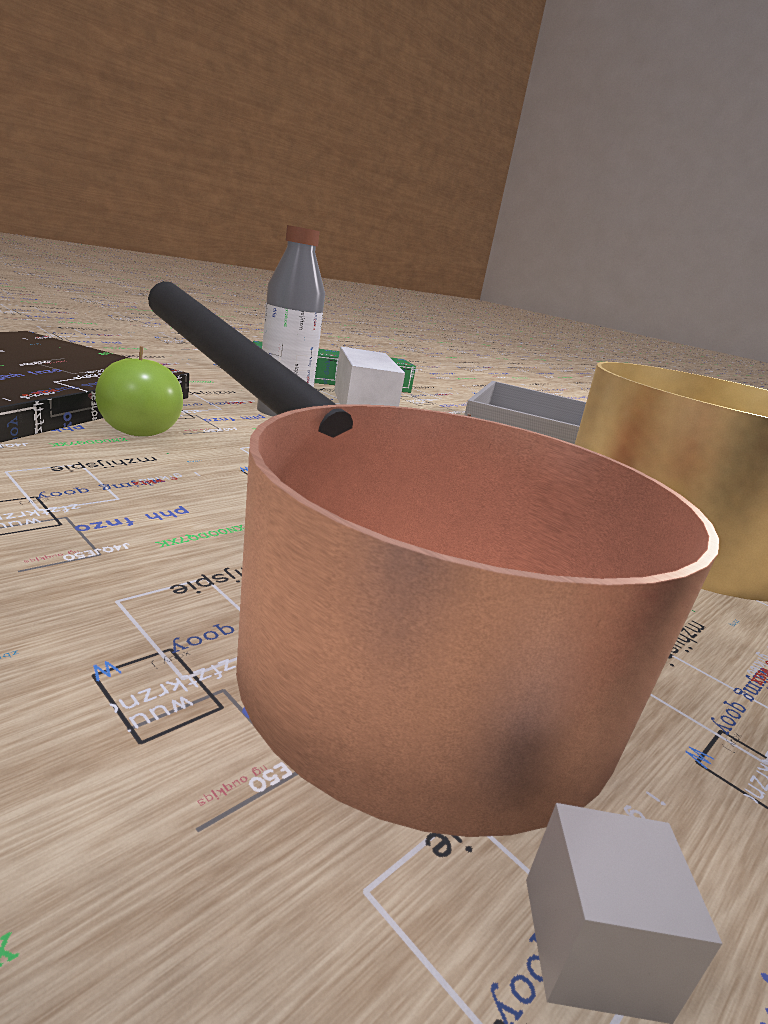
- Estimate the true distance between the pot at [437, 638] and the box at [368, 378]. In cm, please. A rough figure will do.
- 50cm
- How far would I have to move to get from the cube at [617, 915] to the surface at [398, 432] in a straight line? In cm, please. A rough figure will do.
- 21cm
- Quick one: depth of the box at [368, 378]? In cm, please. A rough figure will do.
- 63cm
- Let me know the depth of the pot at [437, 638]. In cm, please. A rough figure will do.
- 16cm
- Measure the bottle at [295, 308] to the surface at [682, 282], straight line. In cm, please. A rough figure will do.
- 363cm
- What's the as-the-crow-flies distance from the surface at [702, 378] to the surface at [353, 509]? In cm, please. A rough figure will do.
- 38cm
